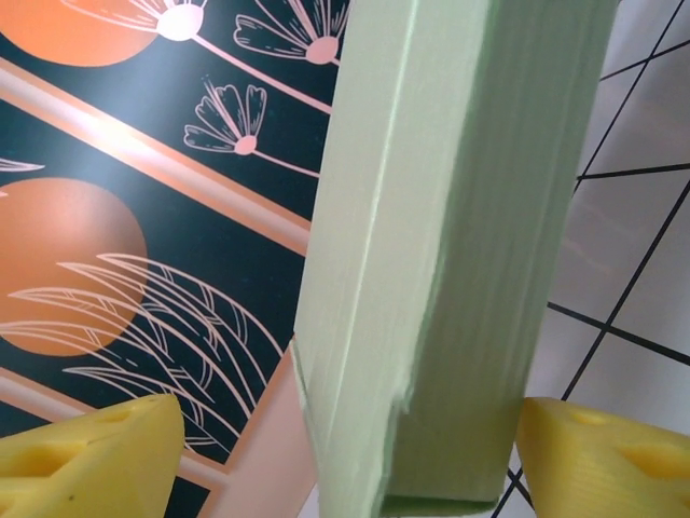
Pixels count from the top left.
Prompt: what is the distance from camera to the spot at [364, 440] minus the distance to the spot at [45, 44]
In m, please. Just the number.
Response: -0.411

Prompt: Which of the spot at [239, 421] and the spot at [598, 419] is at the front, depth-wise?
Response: spot at [598, 419]

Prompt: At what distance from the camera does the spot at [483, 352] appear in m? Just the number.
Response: 0.078

